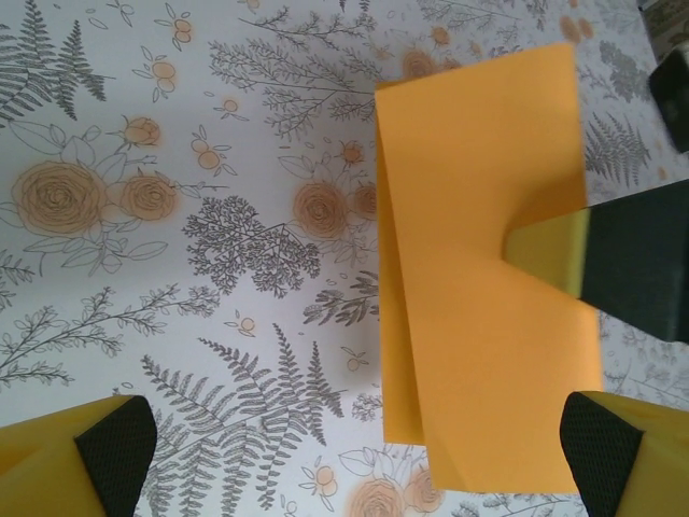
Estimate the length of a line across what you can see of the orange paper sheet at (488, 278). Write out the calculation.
Real span ~ 19.5 cm
Edges: (481, 64), (495, 490)
Span in the image = sqrt((495 - 481)**2 + (490 - 64)**2) = 426 px
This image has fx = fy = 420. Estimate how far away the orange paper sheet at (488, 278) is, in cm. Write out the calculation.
Distance = focal length * real span / span in the image = 420 * 19.5 / 426 = 19.2 cm
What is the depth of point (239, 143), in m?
0.268
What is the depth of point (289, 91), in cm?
29.5
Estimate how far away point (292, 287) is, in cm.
26.3
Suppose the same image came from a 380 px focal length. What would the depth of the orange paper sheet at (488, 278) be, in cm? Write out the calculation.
Distance = focal length * real span / span in the image = 380 * 19.5 / 426 = 17.4 cm
